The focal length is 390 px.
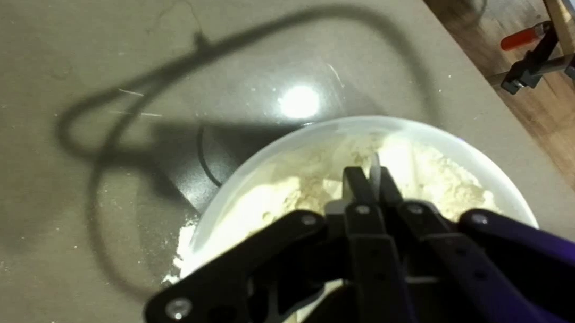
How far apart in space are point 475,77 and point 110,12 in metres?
0.218

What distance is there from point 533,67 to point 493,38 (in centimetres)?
82.2

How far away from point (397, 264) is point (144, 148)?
181 millimetres

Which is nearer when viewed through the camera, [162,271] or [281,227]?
[281,227]

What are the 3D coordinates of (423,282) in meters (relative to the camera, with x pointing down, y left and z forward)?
(0.030, -0.034, 0.095)

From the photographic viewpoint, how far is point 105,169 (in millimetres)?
232

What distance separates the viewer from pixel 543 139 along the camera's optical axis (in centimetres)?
121.1

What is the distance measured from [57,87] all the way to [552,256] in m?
0.248

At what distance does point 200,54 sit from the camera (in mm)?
229

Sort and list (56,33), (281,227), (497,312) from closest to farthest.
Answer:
(497,312)
(281,227)
(56,33)

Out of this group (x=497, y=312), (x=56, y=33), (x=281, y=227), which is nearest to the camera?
(x=497, y=312)

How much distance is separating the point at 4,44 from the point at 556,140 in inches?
55.81

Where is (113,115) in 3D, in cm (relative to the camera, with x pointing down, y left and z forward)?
(-2.7, 10.1, 23.0)

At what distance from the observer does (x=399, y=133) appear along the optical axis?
18.5 cm

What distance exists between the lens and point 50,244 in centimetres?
23.5

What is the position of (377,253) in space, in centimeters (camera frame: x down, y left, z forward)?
(2.3, -2.2, 9.6)

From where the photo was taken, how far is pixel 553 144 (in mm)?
1214

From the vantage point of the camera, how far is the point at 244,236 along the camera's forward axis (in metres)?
0.186

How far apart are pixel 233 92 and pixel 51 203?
0.125 m

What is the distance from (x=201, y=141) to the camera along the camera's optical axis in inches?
9.16

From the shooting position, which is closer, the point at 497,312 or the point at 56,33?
the point at 497,312

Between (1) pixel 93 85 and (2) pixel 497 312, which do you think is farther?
(1) pixel 93 85

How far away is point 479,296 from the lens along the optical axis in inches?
3.12
